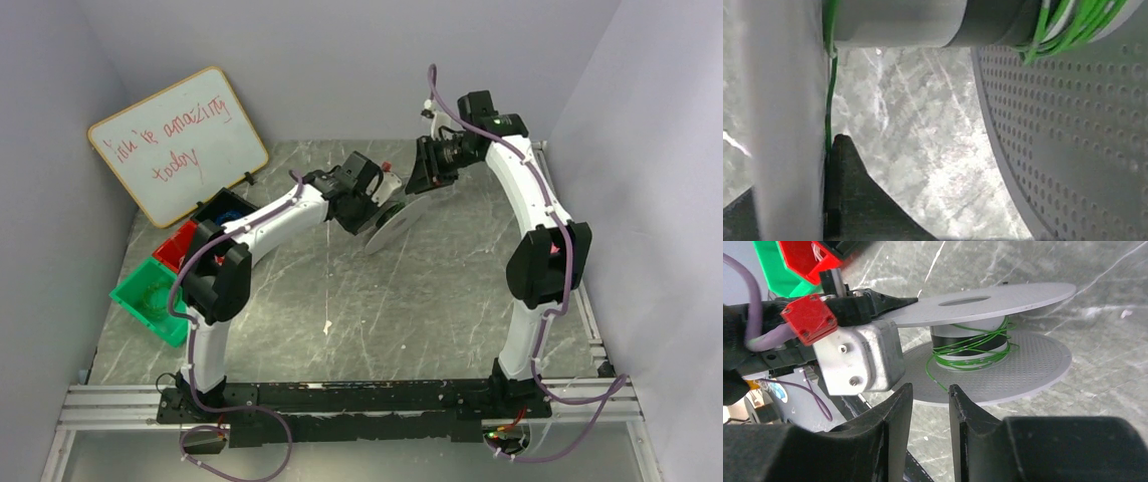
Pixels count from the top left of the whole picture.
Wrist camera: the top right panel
From this vantage point, how far off is the surface at [1104, 75]? [centimetres]
Answer: about 11.7 cm
From this vantage point, how far off is the surface at [1030, 20]? [centimetres]
Answer: about 10.9 cm
From this vantage point, how far off is the surface at [853, 184]? [centimetres]
Answer: about 10.1 cm
